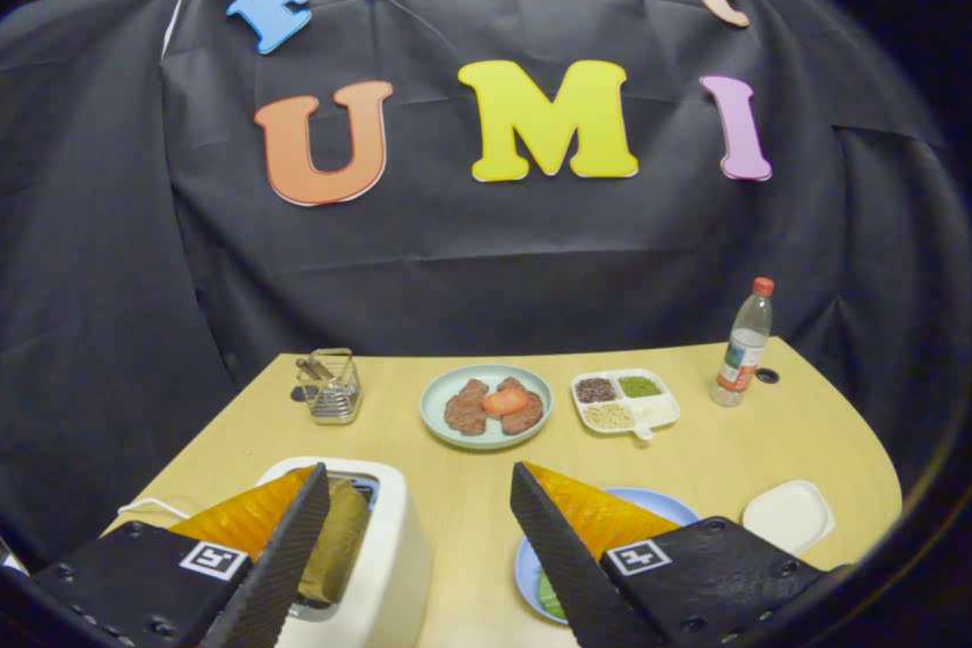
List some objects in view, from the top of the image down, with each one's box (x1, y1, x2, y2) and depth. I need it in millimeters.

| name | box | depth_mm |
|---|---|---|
| yellow letter M | [458, 60, 638, 182] | 625 |
| orange letter U | [254, 81, 393, 206] | 741 |
| metal wire basket | [298, 349, 363, 424] | 525 |
| light green plate | [419, 364, 553, 450] | 583 |
| white divided tray | [570, 369, 680, 441] | 469 |
| brown meat piece | [444, 378, 488, 436] | 545 |
| blue plate | [514, 487, 700, 625] | 264 |

